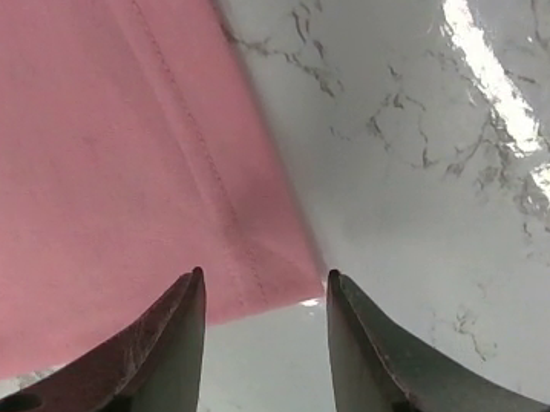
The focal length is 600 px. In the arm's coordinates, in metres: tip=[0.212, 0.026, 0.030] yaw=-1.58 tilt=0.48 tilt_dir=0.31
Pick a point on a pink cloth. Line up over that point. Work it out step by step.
Pink cloth: at (23, 129)
Spot straight below the gripper: (276, 247)
Error right in the image ≈ -0.069 m
Error up in the image ≈ 0.032 m
Image right, in the arm's axes = (cos(yaw), sin(yaw)) = (cos(-1.58), sin(-1.58)) = (-0.009, -1.000)
Image up, in the arm's axes = (-sin(yaw), cos(yaw)) = (1.000, -0.009)
Move = error right × image right + error up × image up = -0.069 × (-0.009, -1.000) + 0.032 × (1.000, -0.009) = (0.033, 0.069) m
New position = tip + move = (0.212, 0.026) + (0.033, 0.069) = (0.245, 0.095) m
Length of the move = √(0.033² + 0.069²) = 0.076 m
Lined up before moving (within 0.02 m)? 0.076 ≥ 0.02, so no
